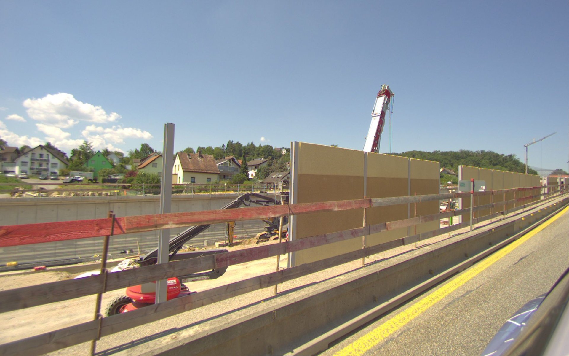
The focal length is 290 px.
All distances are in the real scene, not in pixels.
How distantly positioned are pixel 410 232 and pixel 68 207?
26142 millimetres

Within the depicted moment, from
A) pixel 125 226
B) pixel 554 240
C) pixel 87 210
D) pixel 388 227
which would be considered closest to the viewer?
pixel 554 240

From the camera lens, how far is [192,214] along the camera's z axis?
1224 inches

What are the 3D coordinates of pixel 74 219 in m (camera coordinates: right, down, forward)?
(-17.01, 3.59, 24.25)

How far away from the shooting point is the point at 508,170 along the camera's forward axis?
35758 mm

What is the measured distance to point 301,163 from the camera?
465 inches

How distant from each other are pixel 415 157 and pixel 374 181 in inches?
197

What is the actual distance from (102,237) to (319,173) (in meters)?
21.8

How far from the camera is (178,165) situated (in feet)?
224

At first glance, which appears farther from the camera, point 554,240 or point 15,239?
point 15,239

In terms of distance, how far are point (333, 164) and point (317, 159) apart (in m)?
1.12

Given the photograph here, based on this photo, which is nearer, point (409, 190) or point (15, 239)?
point (409, 190)

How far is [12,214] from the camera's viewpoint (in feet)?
71.7

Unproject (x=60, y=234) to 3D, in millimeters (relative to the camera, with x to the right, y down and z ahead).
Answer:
(-17544, 4616, 23453)

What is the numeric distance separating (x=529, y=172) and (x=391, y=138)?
3216 centimetres

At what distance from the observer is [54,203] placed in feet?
77.7

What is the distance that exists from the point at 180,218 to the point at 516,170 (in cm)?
4245

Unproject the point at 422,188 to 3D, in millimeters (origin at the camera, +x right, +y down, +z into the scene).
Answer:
(9297, 873, 19297)

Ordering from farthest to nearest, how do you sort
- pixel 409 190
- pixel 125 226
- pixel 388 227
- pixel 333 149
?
pixel 125 226
pixel 409 190
pixel 388 227
pixel 333 149

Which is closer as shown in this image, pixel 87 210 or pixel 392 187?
pixel 392 187

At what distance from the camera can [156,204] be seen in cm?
2883

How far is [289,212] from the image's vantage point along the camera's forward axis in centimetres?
1143

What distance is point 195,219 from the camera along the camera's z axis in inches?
1230
